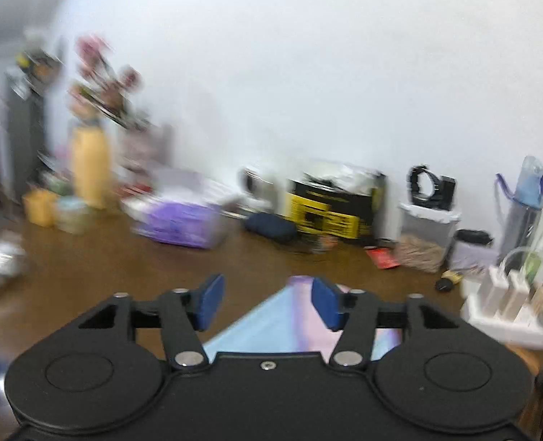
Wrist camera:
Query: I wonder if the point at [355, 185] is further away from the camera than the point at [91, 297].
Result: yes
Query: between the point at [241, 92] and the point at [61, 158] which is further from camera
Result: the point at [61, 158]
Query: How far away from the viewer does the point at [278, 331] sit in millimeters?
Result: 315 mm
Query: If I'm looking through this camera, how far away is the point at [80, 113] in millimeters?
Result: 676 mm
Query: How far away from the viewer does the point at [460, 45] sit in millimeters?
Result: 338 mm
